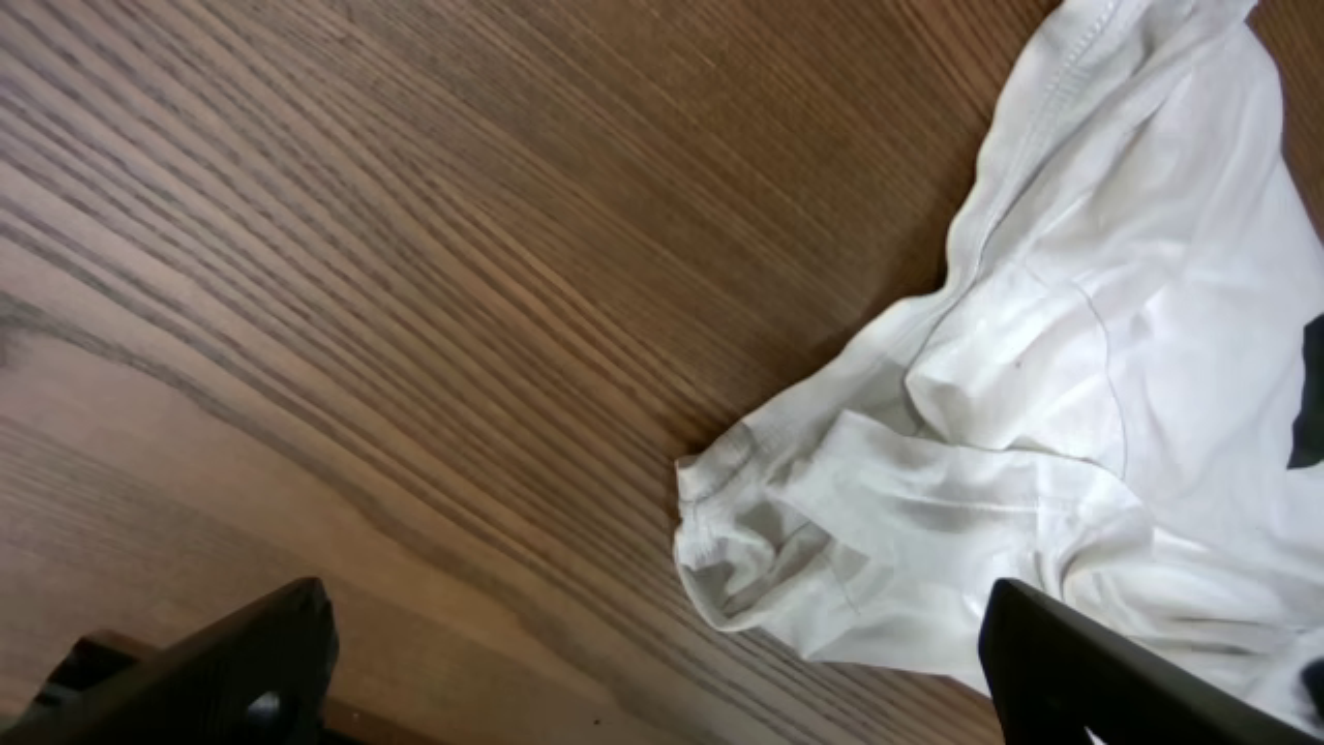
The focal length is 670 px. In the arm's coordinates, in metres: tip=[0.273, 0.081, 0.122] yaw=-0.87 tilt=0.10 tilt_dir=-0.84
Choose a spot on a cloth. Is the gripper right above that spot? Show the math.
Cloth: pixel (1037, 437)
Where the gripper would land: (619, 294)
Error right in the image ≈ 0.148 m
Error up in the image ≈ -0.052 m
Image right, in the arm's axes = (cos(yaw), sin(yaw)) = (cos(-0.87), sin(-0.87)) = (0.645, -0.764)
Image up, in the arm's axes = (-sin(yaw), cos(yaw)) = (0.764, 0.645)
Move = error right · image right + error up · image up = 0.148 · (0.645, -0.764) + (-0.052) · (0.764, 0.645) = (0.056, -0.147) m
New position = tip + move = (0.273, 0.081) + (0.056, -0.147) = (0.329, -0.066) m
Distance to move = √(0.056² + (-0.147)²) = 0.157 m
Lined up (within 0.02 m)? 0.157 ≥ 0.02, so no
